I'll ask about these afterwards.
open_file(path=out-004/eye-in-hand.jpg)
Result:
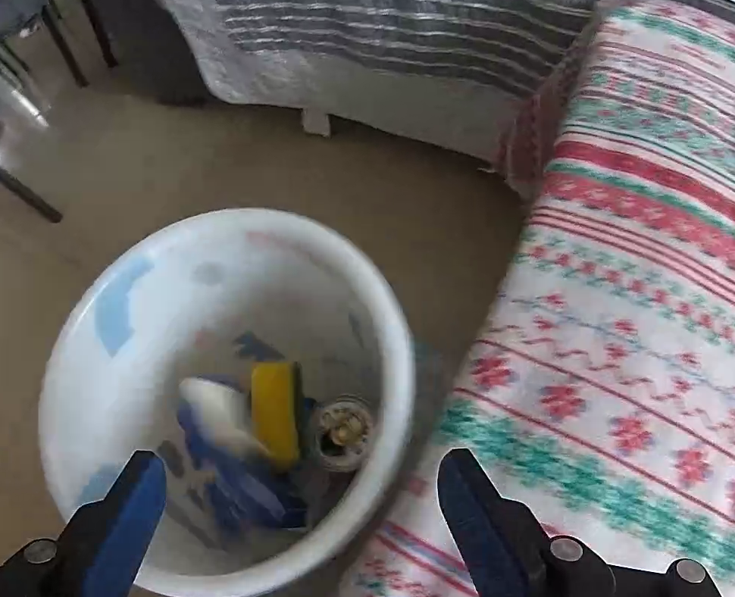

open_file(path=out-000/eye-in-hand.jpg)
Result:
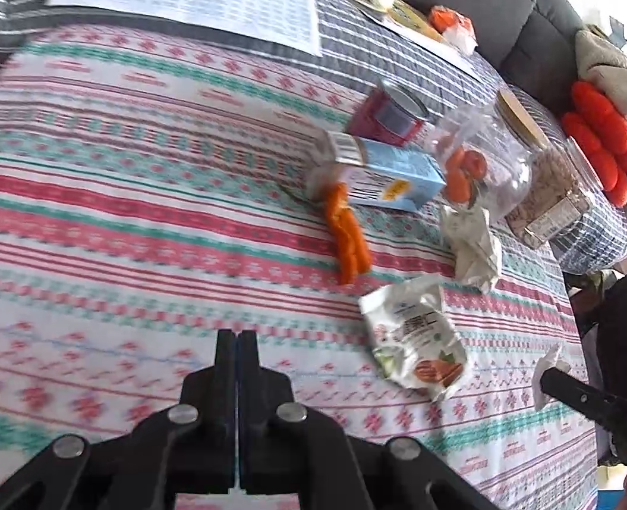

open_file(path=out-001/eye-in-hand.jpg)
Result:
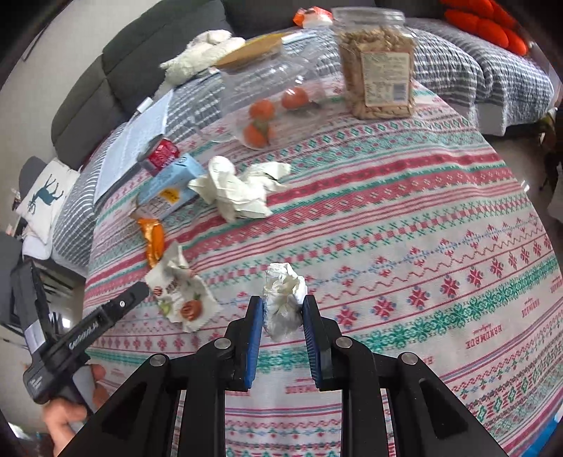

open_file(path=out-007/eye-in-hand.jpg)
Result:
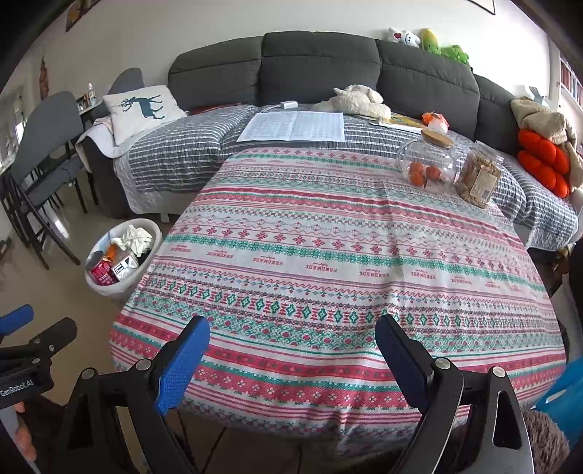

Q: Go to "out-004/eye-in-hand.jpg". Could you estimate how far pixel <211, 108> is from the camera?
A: 82.3 cm.
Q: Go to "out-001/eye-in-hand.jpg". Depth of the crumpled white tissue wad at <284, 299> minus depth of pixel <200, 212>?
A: -13.2 cm.
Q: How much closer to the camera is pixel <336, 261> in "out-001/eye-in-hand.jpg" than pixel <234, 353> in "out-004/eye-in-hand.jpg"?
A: 16.2 cm.
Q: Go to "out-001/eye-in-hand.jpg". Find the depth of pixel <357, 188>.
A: 18.9 cm.
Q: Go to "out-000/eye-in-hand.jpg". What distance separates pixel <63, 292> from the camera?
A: 16.2 cm.
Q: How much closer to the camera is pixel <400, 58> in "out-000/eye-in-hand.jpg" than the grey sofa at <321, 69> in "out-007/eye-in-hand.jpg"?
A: 32.9 cm.
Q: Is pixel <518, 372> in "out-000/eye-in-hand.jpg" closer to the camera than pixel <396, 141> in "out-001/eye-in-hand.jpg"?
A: No.
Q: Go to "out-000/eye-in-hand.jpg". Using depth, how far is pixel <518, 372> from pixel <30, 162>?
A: 45.3 cm.
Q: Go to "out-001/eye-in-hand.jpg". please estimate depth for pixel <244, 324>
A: 8.9 cm.
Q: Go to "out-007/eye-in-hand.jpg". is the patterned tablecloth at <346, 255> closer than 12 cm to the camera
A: No.
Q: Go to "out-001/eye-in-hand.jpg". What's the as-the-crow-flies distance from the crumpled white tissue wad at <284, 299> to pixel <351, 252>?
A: 7.8 cm.
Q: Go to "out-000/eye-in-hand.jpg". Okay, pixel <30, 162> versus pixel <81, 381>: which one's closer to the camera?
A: Pixel <81, 381>.
